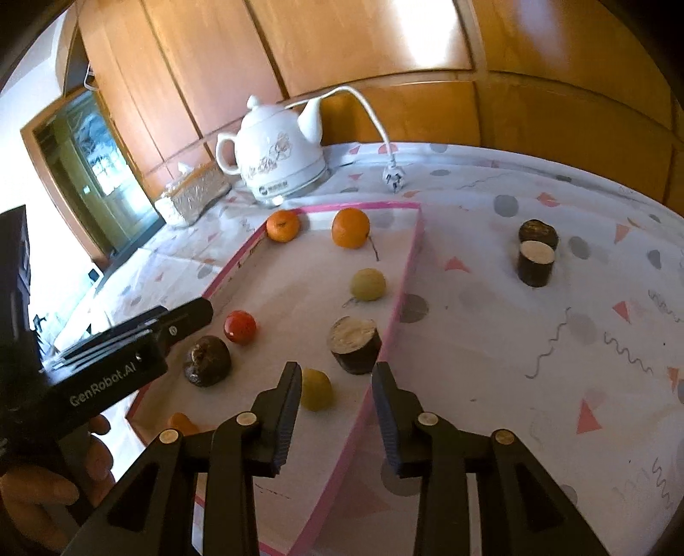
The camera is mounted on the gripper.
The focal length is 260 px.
Operator: Depth to the spot at (449, 319), please. (Unit: cm) Format: JSON
Robot: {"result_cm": 18.5}
Operator: I want to know how far the spot at (226, 108) is from the camera. (Unit: cm) Format: JSON
Robot: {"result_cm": 51.4}
Operator: Is the spot at (511, 229) further away from the camera than the spot at (243, 116)? Format: JSON
Robot: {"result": false}
